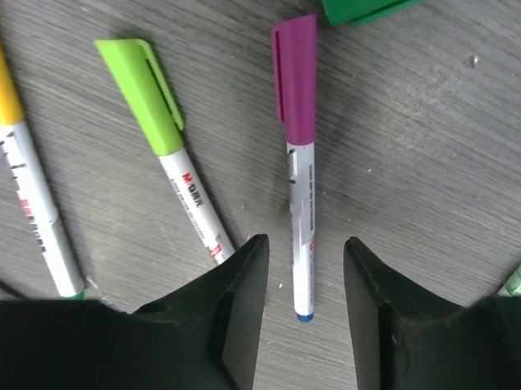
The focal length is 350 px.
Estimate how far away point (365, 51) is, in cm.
11.7
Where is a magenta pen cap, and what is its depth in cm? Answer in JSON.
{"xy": [294, 32], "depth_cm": 9.8}
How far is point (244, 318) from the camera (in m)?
0.094
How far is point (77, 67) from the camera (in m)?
0.124
